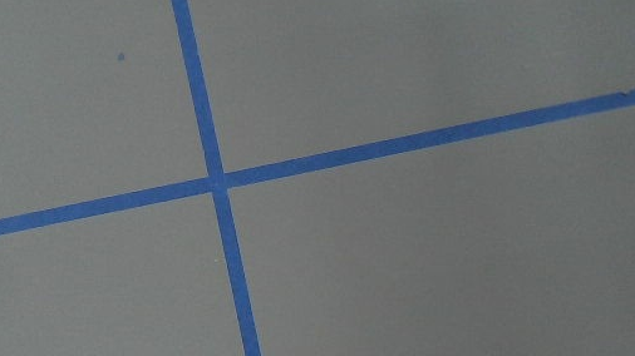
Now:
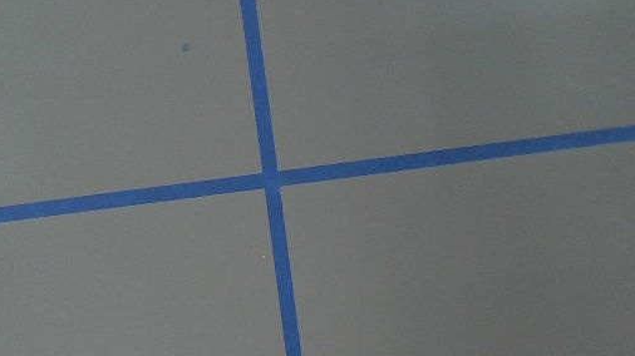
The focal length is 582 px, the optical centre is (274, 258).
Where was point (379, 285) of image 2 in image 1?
[334, 281]
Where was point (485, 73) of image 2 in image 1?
[427, 58]
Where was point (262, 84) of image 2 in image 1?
[202, 87]
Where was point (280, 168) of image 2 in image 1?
[226, 170]
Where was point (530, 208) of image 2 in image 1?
[482, 192]
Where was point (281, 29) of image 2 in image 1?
[217, 29]
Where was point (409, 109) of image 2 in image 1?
[352, 101]
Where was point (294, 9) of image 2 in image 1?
[228, 8]
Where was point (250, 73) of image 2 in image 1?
[188, 76]
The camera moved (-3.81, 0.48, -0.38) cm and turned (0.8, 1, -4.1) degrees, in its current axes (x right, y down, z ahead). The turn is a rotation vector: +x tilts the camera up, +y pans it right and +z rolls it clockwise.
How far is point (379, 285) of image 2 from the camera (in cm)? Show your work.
Same point in image 1: (334, 281)
Lens distortion: small
With the camera's turn undone = (334, 281) rotated by (-0.8, -1, 4.1) degrees = (322, 293)
Disparity in x = 322 - 379 = -57 px
Pixels from centre = 322 - 274 = 48 px
Depth = (focal length · move right - pixels from centre · move ahead) / disparity = (582 · (-3.81) - 48 · (-0.38)) / (-57) = (-2217.42 - (-18.24)) / (-57) = -2199.18 / (-57) = 38.6 cm
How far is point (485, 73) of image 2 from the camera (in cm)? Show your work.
Same point in image 1: (427, 58)
Lens distortion: small
With the camera's turn undone = (427, 58) rotated by (-0.8, -1, 4.1) degrees = (429, 79)
Disparity in x = 429 - 485 = -56 px
Pixels from centre = 429 - 274 = 155 px
Depth = (focal length · move right - pixels from centre · move ahead) / disparity = (582 · (-3.81) - 155 · (-0.38)) / (-56) = (-2217.42 - (-58.9)) / (-56) = -2158.52 / (-56) = 38.5 cm
